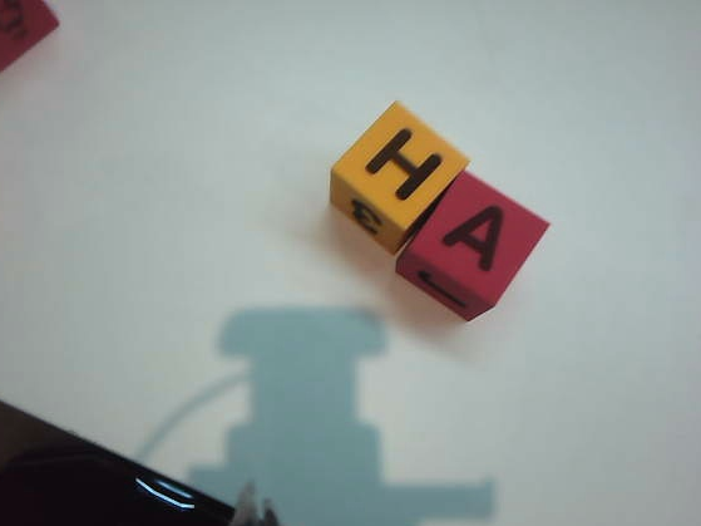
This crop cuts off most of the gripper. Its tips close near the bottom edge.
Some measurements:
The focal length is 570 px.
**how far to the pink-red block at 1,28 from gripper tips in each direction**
left by 17.7 centimetres, then up by 4.3 centimetres, then forward by 29.8 centimetres

